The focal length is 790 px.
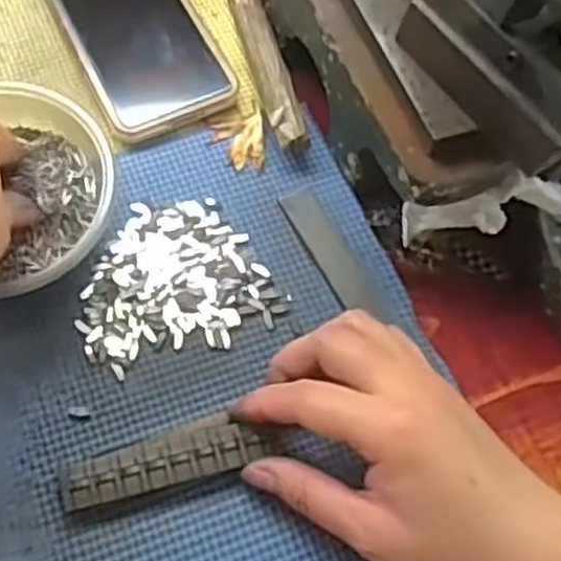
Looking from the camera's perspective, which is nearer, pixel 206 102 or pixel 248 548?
pixel 248 548

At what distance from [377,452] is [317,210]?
143 mm

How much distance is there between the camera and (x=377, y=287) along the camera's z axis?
16.57 inches

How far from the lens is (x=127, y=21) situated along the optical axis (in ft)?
1.47

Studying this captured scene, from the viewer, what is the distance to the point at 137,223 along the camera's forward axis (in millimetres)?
412

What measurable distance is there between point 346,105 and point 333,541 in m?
0.20

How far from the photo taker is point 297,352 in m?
0.37

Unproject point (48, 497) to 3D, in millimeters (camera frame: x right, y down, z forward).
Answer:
(-104, 96, 358)

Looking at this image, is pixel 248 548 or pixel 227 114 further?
pixel 227 114

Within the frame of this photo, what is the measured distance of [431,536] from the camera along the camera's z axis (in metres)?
0.33

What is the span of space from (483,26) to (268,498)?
0.23 m

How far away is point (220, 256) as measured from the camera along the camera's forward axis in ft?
1.35

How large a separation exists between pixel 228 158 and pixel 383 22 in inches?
4.30

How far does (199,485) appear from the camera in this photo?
370 millimetres

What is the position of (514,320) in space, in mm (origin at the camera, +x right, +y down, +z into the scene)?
(117, 18, 444)

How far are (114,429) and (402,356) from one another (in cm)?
13.5

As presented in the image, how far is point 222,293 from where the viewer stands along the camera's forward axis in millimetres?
404

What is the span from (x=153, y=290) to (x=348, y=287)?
0.323ft

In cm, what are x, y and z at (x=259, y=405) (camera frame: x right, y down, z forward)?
(-1.1, 5.3, 36.0)

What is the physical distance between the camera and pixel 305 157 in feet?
1.45

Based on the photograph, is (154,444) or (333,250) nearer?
(154,444)
